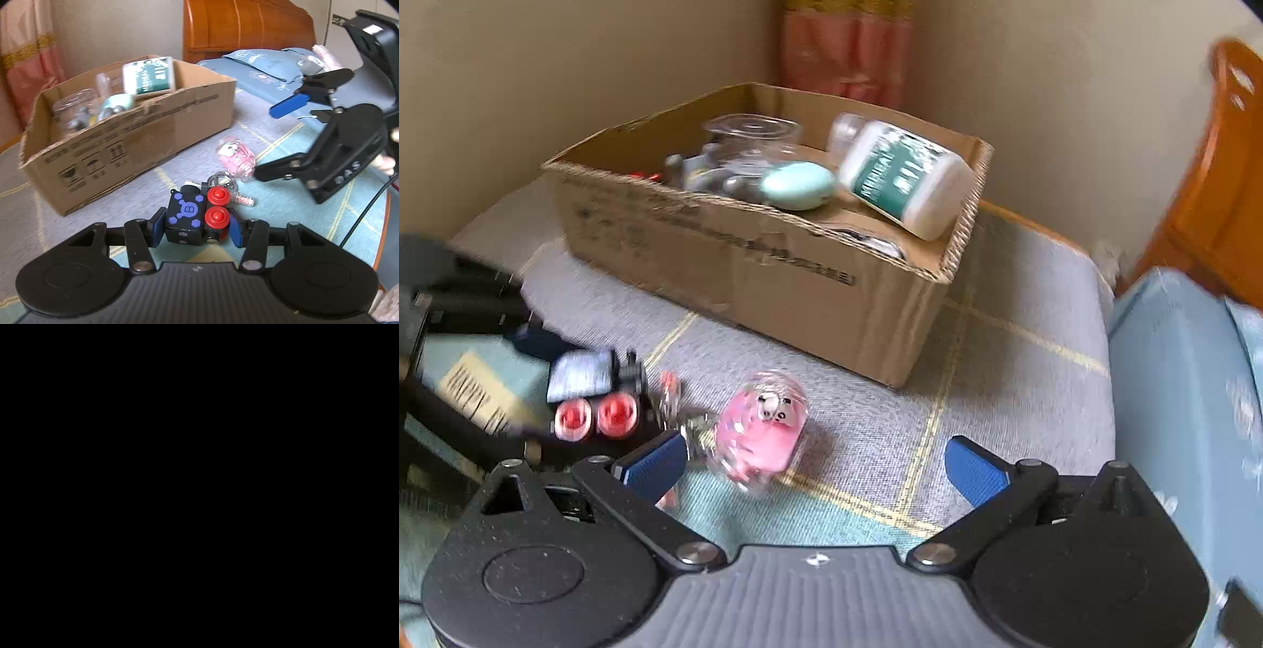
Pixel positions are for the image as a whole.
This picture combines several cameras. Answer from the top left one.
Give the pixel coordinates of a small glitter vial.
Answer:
(246,199)

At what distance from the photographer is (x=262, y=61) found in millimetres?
819

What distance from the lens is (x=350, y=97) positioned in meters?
0.114

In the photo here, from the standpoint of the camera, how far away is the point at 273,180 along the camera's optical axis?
19.8cm

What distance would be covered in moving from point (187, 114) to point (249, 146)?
98 millimetres

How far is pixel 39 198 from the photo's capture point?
162 millimetres

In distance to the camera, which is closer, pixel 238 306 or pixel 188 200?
pixel 238 306

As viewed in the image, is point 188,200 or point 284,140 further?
point 284,140

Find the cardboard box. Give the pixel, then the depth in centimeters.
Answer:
(139, 141), 17.0 centimeters

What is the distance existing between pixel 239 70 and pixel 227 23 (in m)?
0.375

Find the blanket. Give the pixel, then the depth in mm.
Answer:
(287,199), 181 mm

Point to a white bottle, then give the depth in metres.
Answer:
[149,75], 0.260 metres

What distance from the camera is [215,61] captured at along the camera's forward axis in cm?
90.5

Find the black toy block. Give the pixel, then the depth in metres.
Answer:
(185,219), 0.128 metres

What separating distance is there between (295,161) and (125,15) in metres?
1.063

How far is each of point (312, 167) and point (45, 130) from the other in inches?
12.98

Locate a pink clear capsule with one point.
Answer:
[236,156]

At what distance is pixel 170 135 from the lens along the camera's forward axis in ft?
0.630

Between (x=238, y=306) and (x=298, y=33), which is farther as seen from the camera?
(x=298, y=33)

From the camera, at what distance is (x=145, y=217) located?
0.535 feet

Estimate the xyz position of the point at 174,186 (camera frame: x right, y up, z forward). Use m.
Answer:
(-0.024, -0.019, 0.190)

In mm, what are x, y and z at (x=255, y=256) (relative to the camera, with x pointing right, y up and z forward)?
(23, -35, 65)

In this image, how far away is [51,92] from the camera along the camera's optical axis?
0.244 m
